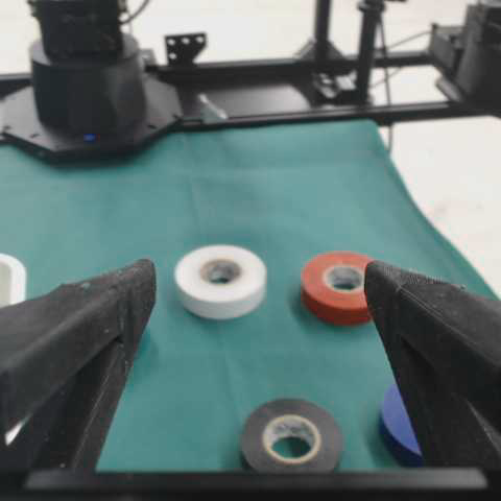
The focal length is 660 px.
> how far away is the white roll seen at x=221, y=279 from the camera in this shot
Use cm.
Depth: 58.7 centimeters.
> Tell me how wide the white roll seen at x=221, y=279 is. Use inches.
I'd say 3.0 inches.
